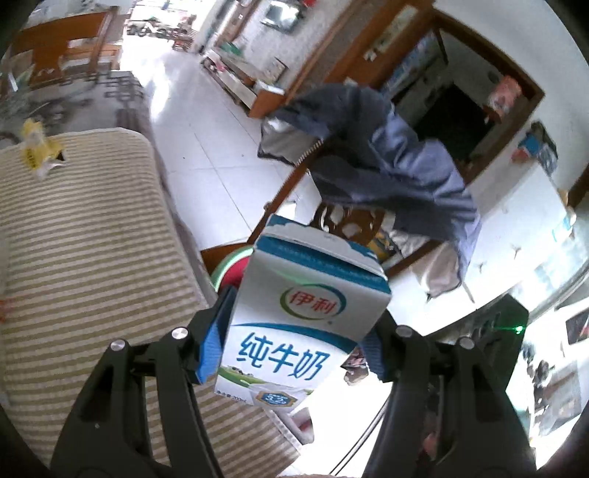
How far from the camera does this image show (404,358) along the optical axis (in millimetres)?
64

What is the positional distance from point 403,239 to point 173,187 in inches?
48.88

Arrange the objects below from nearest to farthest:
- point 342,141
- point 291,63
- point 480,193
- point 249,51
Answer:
point 342,141 < point 480,193 < point 291,63 < point 249,51

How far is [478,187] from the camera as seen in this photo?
1.171 m

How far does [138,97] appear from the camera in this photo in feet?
1.160

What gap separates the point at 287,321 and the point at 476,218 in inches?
20.75

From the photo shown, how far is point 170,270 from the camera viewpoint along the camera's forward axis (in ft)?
0.681

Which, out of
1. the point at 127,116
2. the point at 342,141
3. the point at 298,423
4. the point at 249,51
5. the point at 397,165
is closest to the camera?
the point at 298,423

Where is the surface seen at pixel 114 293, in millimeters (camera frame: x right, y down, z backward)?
(-169, 59, -160)

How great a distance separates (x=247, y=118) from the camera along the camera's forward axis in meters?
2.233

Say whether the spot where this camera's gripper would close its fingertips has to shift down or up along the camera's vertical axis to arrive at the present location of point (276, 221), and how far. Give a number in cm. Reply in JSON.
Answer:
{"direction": "up", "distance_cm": 3.9}

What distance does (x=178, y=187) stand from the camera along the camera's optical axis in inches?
48.59

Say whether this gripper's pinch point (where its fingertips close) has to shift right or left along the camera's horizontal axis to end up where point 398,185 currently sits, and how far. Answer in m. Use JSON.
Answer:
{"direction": "right", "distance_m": 0.218}

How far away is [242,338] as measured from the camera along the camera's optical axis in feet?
0.280

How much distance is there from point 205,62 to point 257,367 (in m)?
4.117

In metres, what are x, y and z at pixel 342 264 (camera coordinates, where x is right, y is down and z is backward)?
(0.018, 0.012, -0.081)

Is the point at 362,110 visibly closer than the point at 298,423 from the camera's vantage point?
No

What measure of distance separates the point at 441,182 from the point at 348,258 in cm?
44.9

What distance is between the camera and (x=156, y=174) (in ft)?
0.869

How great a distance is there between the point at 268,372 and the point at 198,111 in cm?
234.6

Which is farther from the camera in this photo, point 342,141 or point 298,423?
point 342,141

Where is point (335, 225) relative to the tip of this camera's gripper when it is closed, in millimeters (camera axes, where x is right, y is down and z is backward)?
(112, -48, -460)

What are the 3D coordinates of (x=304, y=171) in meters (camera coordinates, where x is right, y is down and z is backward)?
(0.029, -0.153, -0.575)

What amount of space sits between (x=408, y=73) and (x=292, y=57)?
4.425 feet

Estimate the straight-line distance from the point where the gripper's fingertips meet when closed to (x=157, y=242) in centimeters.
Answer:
17.2

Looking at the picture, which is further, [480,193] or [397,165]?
[480,193]

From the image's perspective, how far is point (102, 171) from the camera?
0.713 feet
